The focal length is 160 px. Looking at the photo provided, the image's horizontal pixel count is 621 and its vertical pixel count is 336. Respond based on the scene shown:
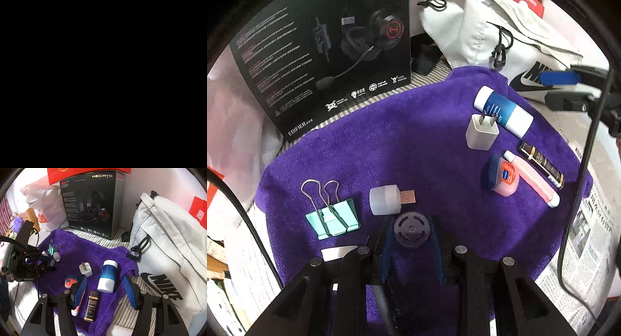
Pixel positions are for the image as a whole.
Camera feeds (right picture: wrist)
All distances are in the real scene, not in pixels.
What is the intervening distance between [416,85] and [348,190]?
188 mm

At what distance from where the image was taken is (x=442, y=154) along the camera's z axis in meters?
0.154

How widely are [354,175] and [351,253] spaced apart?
0.087m

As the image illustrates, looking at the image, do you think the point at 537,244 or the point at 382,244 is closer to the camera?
the point at 382,244

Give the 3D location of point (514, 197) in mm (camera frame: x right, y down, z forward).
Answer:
(102, 18, 133)

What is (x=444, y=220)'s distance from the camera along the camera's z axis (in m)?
0.127

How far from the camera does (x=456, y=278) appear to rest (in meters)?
0.065

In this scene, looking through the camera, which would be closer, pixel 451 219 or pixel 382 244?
pixel 382 244

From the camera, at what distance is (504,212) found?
0.419 feet

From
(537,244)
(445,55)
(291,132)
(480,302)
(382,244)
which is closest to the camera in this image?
(480,302)

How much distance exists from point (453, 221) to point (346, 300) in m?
0.102

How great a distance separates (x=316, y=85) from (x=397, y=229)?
0.181 metres

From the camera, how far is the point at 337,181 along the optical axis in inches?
5.63

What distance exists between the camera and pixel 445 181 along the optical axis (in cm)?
14.2

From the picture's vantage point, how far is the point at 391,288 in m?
0.103

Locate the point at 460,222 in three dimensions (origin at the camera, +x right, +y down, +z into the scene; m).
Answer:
(0.041, 0.036, 0.126)

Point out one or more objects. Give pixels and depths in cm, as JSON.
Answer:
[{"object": "purple towel", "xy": [414, 144], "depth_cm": 15.9}, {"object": "white charger plug", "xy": [481, 132], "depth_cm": 13.4}, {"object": "blue-and-white tube", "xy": [503, 115], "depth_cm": 15.2}, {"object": "pink balm stick", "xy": [535, 181], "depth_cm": 12.8}, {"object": "USB light", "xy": [385, 200], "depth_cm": 11.3}, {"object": "Vaseline tin", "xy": [505, 178], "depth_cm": 12.1}]

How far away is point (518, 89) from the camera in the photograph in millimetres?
191
